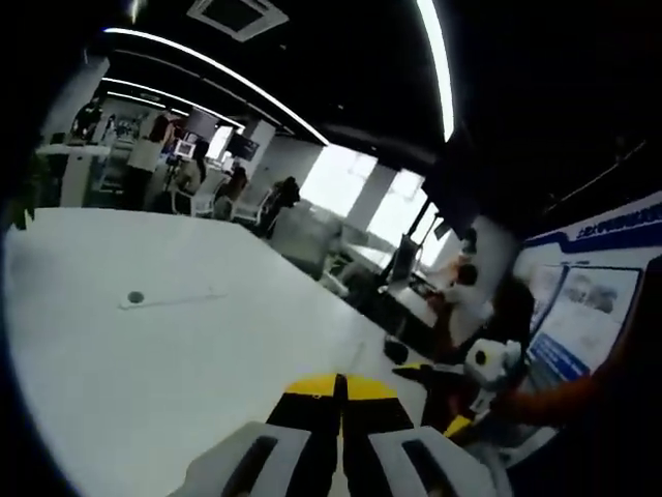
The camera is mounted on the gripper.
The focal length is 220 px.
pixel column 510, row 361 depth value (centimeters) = 23
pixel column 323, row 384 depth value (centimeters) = 9
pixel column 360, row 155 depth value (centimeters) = 489
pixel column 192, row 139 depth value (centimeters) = 215
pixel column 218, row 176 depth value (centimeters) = 215
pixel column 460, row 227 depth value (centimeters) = 101
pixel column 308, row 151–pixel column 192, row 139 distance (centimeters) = 352
